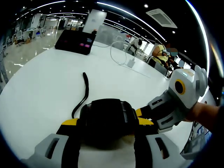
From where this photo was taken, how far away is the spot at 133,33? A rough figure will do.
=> About 189 inches
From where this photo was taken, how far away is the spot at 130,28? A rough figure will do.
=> About 179 inches
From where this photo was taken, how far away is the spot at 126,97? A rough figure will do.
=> About 10 inches
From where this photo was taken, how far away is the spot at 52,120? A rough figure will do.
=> About 4 inches
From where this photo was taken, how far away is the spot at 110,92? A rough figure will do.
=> About 9 inches
